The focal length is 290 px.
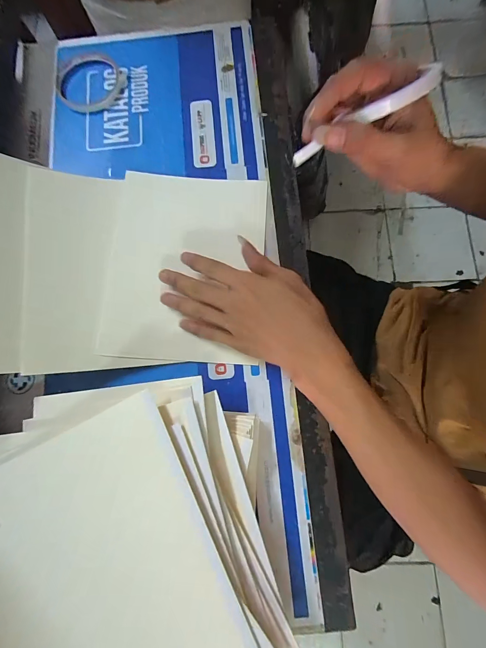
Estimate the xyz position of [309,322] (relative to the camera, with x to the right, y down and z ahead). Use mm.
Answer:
(56, -1, 247)

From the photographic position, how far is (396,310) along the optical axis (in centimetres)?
45.9

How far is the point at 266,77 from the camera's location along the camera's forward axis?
376 millimetres

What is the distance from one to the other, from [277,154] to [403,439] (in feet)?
1.079

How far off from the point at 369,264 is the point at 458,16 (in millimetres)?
1417

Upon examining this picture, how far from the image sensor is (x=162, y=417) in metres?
0.246

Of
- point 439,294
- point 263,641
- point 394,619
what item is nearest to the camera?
point 263,641

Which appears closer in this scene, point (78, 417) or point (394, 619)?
point (78, 417)

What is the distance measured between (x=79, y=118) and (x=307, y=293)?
1.197 ft

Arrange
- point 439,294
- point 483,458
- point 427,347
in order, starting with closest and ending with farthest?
point 483,458 → point 427,347 → point 439,294

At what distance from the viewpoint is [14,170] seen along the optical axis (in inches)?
11.75

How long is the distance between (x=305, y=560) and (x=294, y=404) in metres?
0.139

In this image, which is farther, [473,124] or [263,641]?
[473,124]

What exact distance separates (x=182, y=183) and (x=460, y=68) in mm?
1997

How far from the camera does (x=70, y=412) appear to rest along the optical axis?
266mm

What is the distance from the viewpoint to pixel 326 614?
261mm

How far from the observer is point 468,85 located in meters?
1.258

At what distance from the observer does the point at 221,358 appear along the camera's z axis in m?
0.303

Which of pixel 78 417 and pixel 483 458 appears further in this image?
pixel 483 458

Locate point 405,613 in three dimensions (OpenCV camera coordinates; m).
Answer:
(0.508, 0.902, 0.913)

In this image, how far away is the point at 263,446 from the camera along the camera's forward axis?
287 mm

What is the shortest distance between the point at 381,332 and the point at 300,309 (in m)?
0.255

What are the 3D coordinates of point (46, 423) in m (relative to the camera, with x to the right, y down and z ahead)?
(-0.178, 0.090, 0.265)
